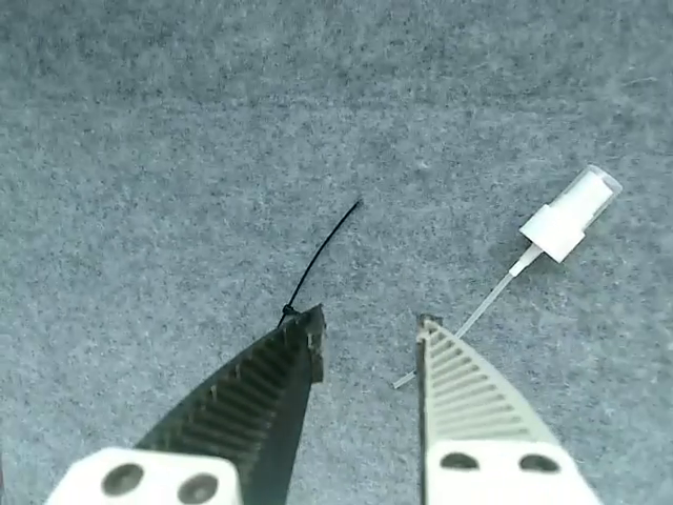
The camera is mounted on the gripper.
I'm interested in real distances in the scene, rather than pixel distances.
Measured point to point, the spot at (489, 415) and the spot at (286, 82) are 20.3 cm apart.
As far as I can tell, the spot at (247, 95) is 25.2 cm from the camera.
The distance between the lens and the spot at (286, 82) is 24.5 cm.
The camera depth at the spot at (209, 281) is 28.3 cm.
